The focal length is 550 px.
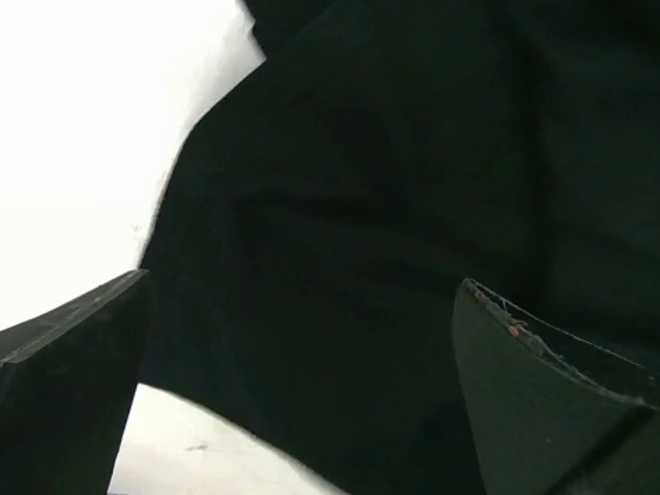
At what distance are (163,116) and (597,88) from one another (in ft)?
0.55

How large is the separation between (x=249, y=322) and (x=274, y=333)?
0.041ft

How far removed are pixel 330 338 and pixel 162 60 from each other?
0.14m

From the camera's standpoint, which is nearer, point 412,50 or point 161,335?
point 412,50

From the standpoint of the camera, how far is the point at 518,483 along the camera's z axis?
0.331 feet

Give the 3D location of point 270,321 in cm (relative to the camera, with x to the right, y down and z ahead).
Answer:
(-2.6, 3.2, 24.2)

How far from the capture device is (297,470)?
28.3 centimetres

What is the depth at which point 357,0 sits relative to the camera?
0.20 meters

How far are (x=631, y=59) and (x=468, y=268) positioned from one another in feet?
0.34

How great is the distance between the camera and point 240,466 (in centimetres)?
27.9

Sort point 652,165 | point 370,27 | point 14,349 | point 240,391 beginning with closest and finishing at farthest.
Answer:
point 14,349 → point 370,27 → point 652,165 → point 240,391

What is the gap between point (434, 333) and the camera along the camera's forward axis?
0.822 feet

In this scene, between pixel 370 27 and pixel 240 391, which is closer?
pixel 370 27

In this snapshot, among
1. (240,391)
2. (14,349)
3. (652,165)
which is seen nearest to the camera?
(14,349)

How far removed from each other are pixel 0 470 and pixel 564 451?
0.08 metres

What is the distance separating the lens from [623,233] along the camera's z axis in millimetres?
231

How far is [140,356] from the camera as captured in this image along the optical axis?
0.14m

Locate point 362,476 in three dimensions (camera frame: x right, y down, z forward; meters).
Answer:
(0.016, 0.116, 0.283)

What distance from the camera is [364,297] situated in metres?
0.24

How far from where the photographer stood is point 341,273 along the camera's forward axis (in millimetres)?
237

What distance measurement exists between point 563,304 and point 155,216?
17.9 cm

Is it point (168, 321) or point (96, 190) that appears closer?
point (96, 190)

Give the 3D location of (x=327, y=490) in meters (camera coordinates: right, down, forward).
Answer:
(-0.002, 0.127, 0.291)
